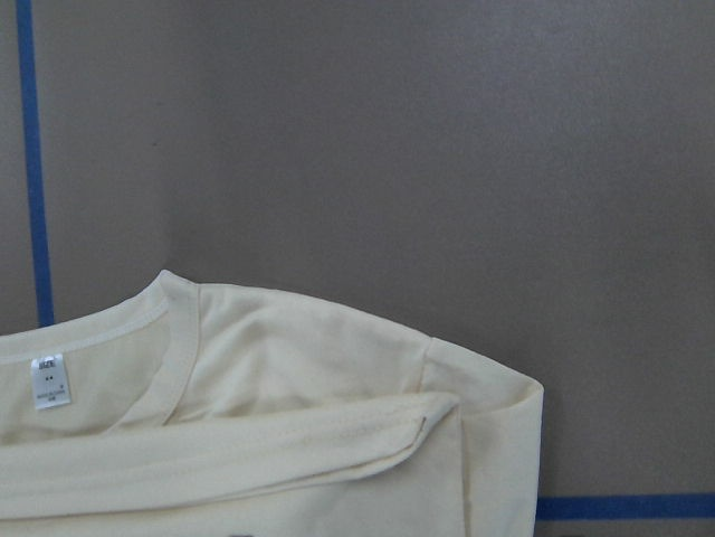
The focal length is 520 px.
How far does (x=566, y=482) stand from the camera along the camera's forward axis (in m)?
0.216

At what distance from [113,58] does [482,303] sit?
0.228 m

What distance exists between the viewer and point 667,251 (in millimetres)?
212

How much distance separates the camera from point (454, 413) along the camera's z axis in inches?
8.61

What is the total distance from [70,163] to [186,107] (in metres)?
0.072

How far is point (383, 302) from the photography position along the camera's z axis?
23.6cm

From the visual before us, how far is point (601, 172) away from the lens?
0.218m

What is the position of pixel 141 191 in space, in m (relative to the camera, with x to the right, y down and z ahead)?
(-0.112, -0.038, 0.265)

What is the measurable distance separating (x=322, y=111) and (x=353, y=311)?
0.315ft

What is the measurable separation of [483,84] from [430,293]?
0.315 ft

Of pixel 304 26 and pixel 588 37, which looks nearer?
pixel 588 37

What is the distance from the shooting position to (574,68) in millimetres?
222

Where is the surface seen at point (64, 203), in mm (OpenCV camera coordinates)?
(-157, -34, 275)

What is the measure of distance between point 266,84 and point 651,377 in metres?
0.217

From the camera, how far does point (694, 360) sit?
0.682 feet

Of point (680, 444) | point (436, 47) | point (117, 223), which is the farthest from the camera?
point (117, 223)

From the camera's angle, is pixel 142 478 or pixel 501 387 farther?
pixel 142 478

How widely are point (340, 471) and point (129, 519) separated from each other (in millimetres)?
109

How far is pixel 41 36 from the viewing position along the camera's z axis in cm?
28.3

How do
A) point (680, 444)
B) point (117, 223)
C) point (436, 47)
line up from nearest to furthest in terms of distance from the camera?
point (680, 444) < point (436, 47) < point (117, 223)

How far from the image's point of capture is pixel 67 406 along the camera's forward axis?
268mm

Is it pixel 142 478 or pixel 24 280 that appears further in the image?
pixel 24 280

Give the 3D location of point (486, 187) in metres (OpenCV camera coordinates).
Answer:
(0.056, -0.035, 0.228)
